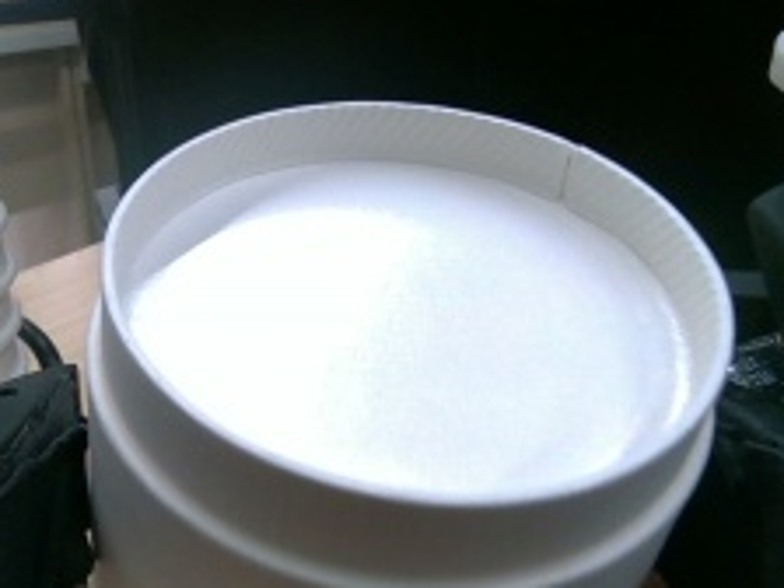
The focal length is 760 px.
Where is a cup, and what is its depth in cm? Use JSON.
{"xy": [383, 509], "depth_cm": 5.8}
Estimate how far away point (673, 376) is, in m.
0.07
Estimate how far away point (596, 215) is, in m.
0.09
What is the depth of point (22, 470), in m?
0.08
